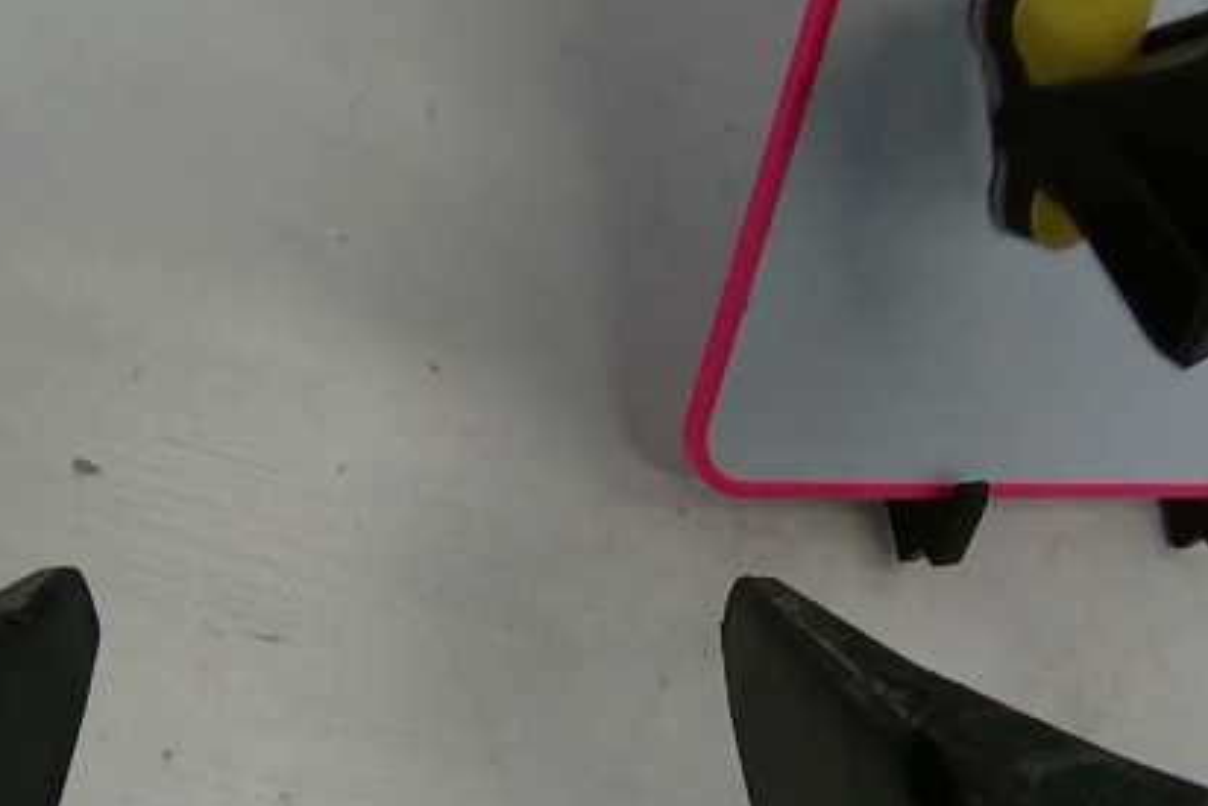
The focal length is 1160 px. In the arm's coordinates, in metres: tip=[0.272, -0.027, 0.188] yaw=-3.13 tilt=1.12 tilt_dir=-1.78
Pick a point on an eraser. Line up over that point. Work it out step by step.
Eraser: at (1077, 21)
Where the gripper would land: (168, 645)
Offset right in the image ~ 0.173 m
Offset up in the image ~ 0.139 m
Image right, in the arm's axes = (cos(yaw), sin(yaw)) = (cos(-3.13), sin(-3.13)) = (-1.000, -0.012)
Image up, in the arm's axes = (-sin(yaw), cos(yaw)) = (0.012, -1.000)
Move = offset right * image right + offset up * image up = 0.173 * (-1.000, -0.012) + 0.139 * (0.012, -1.000) = (-0.171, -0.141) m
Target = tip + move = (0.272, -0.027) + (-0.171, -0.141) = (0.101, -0.168) m
Distance to move = sqrt((-0.171)**2 + (-0.141)**2) = 0.222 m
Lined up before the move (within 0.02 m)? 0.222 >= 0.02, so no
